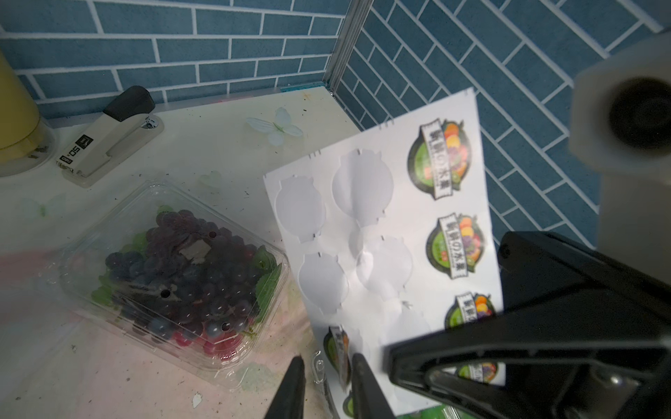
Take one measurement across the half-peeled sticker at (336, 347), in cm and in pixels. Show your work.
Real size ≈ 2.5 cm
Edge pixels: (335, 326), (339, 382)
Size in pixels = √((339 − 335)² + (382 − 326)²) = 56 px
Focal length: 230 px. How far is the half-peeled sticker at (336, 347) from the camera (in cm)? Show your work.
Distance from the camera = focal length × real size / size in pixels = 230 × 2.5 / 56 = 10.3 cm
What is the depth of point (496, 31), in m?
0.397
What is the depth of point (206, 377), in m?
0.275
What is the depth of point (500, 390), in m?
0.098
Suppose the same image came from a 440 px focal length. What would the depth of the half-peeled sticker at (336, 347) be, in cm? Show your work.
Distance from the camera = focal length × real size / size in pixels = 440 × 2.5 / 56 = 19.6 cm
